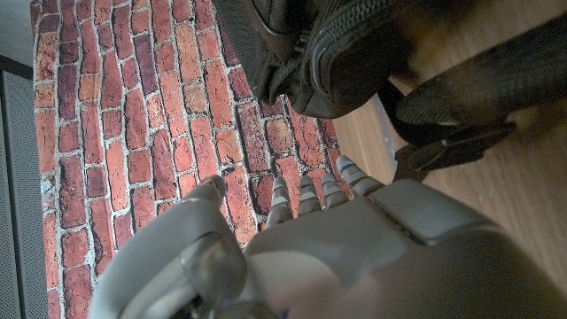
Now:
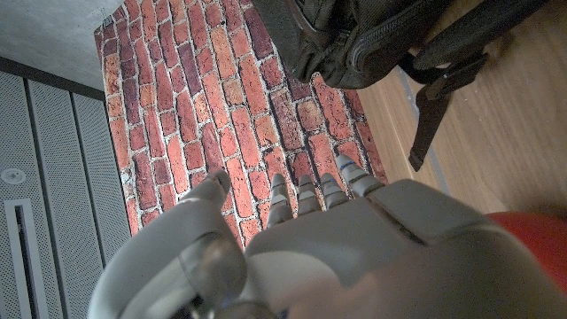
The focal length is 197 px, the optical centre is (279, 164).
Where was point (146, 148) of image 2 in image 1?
[79, 151]
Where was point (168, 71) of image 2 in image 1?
[119, 62]
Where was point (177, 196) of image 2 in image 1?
[113, 214]
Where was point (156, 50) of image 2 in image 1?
[107, 37]
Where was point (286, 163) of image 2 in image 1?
[248, 186]
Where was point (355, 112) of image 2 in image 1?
[328, 138]
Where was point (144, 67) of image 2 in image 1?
[90, 54]
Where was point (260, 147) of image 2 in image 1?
[221, 165]
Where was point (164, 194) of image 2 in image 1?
[96, 210]
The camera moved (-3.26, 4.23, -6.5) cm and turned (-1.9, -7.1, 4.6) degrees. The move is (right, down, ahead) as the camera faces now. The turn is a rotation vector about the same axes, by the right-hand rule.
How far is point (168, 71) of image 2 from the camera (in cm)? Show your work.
Same point in image 1: (119, 62)
Lens distortion: small, but non-square pixels can throw off triangulation
Depth ≈ 73.7 cm
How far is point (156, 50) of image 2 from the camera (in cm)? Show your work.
Same point in image 1: (107, 37)
Lens distortion: small, but non-square pixels can throw off triangulation
Depth ≈ 76.4 cm
